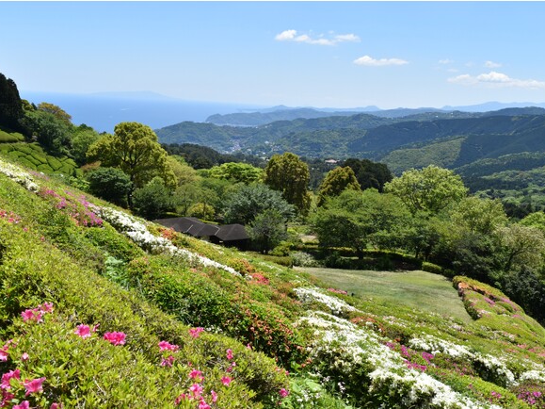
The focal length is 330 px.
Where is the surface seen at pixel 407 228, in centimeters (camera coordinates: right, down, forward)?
(1627, 291, 4023)

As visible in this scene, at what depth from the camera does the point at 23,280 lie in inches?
225

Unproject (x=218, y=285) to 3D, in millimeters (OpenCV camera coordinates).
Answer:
(-1740, 2621, 10922)

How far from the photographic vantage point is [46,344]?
4.24 meters

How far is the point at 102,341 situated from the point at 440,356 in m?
11.6

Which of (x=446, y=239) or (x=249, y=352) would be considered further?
(x=446, y=239)

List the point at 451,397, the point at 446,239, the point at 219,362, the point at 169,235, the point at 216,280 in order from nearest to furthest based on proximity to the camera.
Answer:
1. the point at 219,362
2. the point at 451,397
3. the point at 216,280
4. the point at 169,235
5. the point at 446,239

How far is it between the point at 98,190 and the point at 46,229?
36001 mm

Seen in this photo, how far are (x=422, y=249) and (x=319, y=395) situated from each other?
4179 centimetres

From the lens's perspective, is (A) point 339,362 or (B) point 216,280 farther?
(B) point 216,280

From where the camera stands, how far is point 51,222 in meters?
10.4

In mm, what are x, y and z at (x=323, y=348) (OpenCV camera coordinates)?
(1282, 3611, 8405)

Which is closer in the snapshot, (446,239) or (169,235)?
(169,235)

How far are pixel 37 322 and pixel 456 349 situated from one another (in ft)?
43.7

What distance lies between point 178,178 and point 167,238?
184 feet

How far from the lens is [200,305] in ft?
27.0

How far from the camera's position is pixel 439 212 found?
55.7m

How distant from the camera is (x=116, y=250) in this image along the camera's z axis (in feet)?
36.0

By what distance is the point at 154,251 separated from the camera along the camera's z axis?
46.3 ft

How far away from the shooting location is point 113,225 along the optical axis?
15724mm

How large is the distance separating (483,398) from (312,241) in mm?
39707

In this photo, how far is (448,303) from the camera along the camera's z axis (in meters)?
26.6

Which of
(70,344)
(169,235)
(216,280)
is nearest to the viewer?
(70,344)
